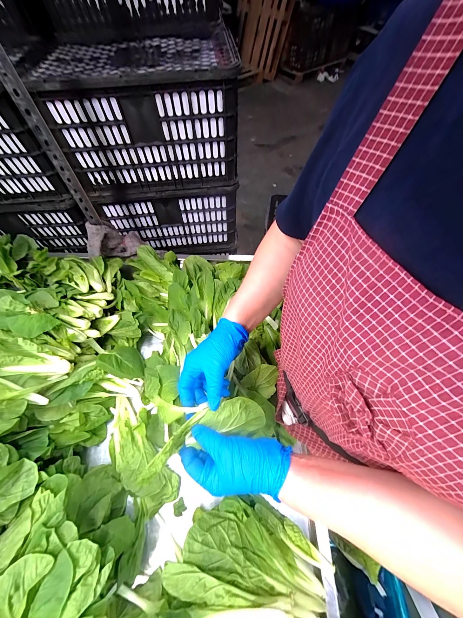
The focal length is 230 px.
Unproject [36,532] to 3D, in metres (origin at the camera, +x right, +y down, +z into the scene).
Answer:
(-0.253, 0.289, 0.300)

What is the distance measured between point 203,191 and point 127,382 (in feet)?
1.92

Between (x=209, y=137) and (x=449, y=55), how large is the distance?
1.871 feet

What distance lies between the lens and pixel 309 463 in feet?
0.92

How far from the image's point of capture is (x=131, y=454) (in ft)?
1.41

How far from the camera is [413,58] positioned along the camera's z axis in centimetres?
15.8

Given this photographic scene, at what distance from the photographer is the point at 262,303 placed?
0.39 meters

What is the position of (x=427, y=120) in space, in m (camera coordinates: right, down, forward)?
(0.133, -0.128, 0.157)

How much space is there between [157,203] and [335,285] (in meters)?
0.71

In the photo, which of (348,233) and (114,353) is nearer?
(348,233)

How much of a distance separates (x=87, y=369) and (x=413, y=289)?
0.54 m

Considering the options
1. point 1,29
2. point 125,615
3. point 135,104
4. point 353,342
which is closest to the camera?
point 353,342

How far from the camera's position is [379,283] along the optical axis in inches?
6.90

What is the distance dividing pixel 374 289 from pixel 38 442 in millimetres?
561

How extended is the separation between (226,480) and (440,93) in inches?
15.69

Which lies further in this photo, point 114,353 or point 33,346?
point 114,353

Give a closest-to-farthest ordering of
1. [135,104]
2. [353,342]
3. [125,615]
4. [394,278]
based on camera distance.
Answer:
1. [394,278]
2. [353,342]
3. [125,615]
4. [135,104]

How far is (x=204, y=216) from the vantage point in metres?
0.82

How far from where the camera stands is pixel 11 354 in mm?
429

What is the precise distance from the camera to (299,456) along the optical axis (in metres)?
0.29

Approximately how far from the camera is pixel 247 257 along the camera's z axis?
2.275ft

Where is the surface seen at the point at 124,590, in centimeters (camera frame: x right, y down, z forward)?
(-16.1, 42.2, 34.8)
